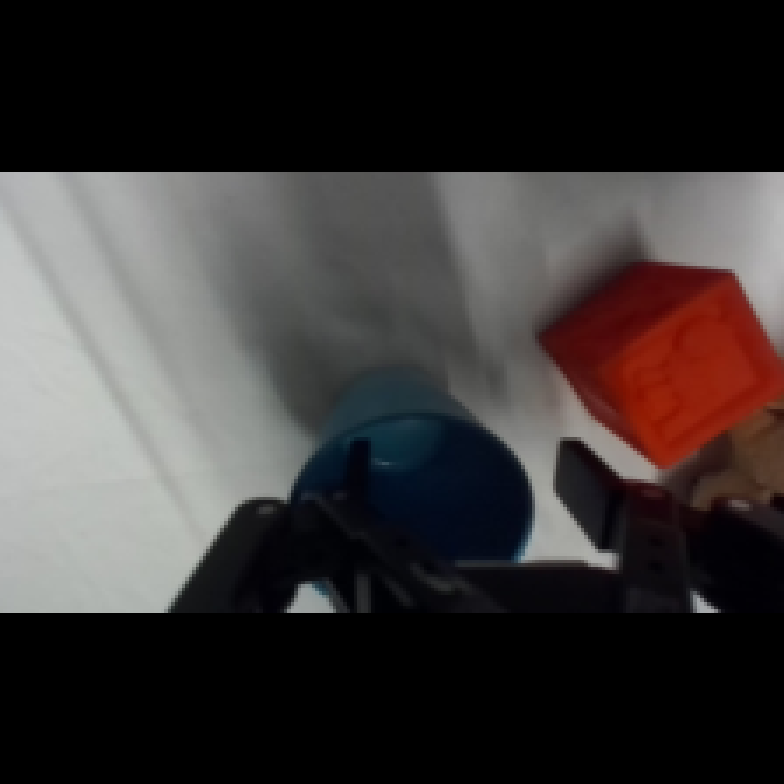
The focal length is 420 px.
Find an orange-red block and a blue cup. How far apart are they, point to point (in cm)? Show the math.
Orange-red block: pixel (666, 358), depth ≈ 15.1 cm
Blue cup: pixel (435, 474), depth ≈ 18.6 cm
Difference across the image ≈ 9.2 cm
Depth difference = 18.6 − 15.1 = 3.5 cm
Straight-line distance = √(difference across the image² + depth difference²) = √(9.2² + 3.5²) = 9.8 cm
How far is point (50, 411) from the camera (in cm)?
19.7
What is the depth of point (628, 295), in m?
0.171
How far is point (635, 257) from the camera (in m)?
0.185
